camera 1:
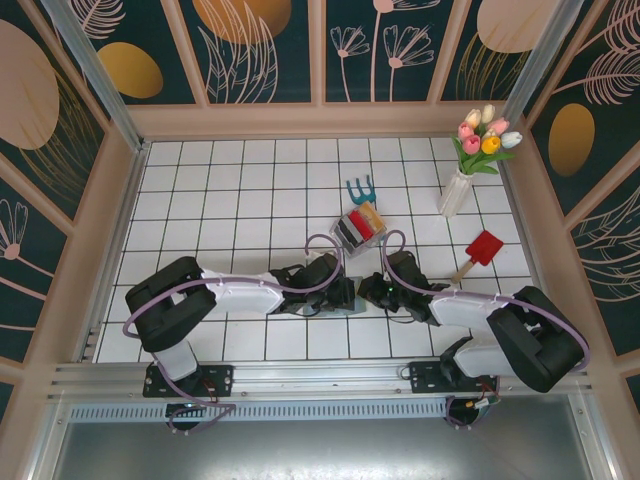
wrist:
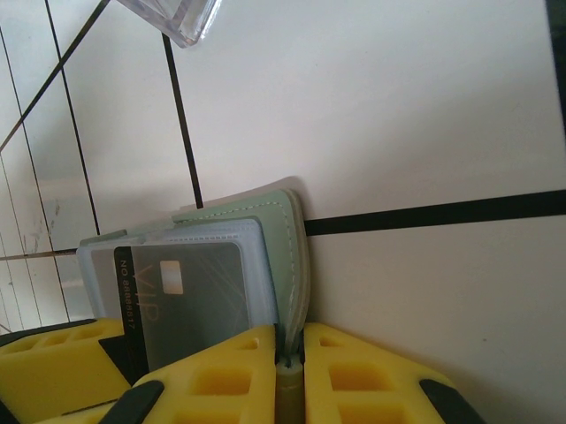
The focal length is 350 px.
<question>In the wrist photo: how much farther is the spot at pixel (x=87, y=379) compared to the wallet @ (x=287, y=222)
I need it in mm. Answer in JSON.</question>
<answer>{"estimate_mm": 35}</answer>
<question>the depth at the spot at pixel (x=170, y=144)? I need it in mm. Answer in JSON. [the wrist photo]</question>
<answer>{"estimate_mm": 125}</answer>
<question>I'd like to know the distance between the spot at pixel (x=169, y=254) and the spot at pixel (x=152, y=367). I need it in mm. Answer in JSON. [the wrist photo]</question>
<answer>{"estimate_mm": 49}</answer>
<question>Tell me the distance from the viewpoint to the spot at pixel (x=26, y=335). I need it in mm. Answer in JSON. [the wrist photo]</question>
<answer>{"estimate_mm": 136}</answer>
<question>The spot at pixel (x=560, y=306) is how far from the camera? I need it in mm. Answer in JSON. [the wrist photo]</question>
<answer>{"estimate_mm": 56}</answer>
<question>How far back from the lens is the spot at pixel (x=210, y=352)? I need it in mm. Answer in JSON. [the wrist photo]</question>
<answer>{"estimate_mm": 75}</answer>
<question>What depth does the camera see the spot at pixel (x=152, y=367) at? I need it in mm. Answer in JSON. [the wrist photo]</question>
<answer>{"estimate_mm": 130}</answer>
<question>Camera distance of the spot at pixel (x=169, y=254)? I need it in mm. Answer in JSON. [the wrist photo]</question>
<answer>{"estimate_mm": 114}</answer>
